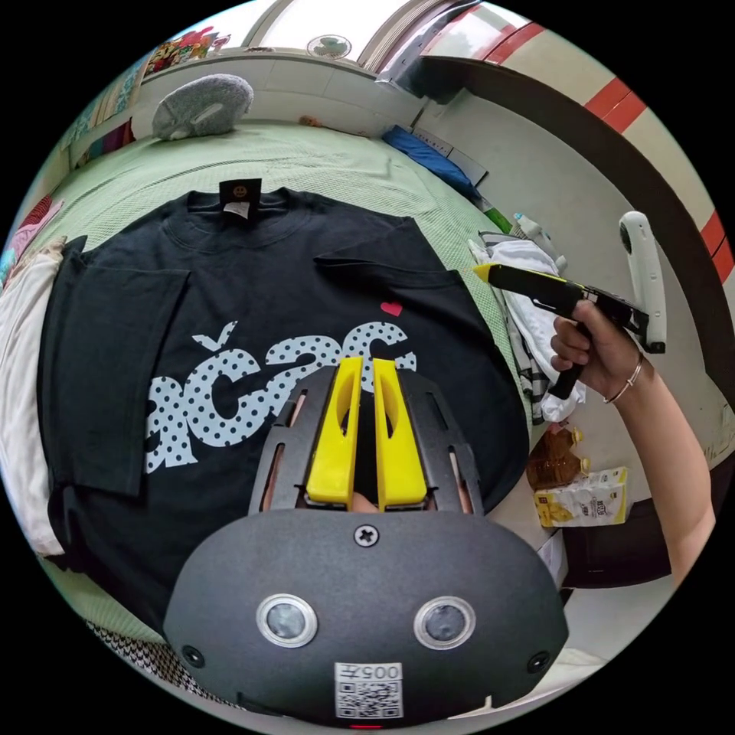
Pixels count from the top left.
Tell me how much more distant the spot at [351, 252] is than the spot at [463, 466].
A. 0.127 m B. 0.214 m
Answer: B.
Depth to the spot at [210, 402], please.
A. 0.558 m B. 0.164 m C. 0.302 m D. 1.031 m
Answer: B.
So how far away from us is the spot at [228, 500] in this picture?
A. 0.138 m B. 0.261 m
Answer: A.
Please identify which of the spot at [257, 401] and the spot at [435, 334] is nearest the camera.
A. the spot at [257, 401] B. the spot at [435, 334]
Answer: A.
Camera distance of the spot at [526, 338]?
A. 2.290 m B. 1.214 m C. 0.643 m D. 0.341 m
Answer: D.
